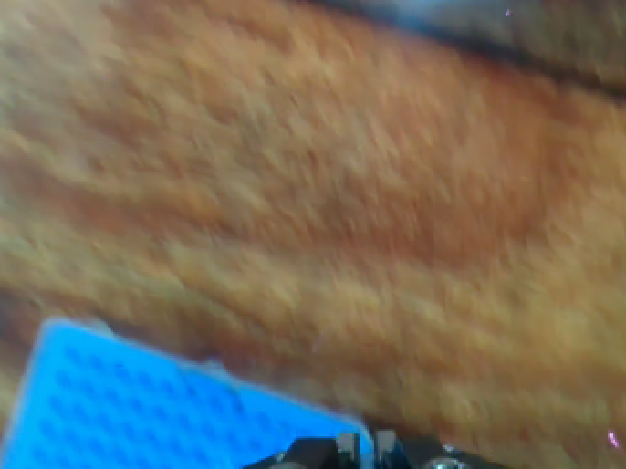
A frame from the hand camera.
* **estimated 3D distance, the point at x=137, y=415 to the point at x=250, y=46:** 0.15 m
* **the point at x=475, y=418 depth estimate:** 0.33 m
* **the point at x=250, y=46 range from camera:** 0.34 m
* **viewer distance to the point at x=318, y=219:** 0.33 m
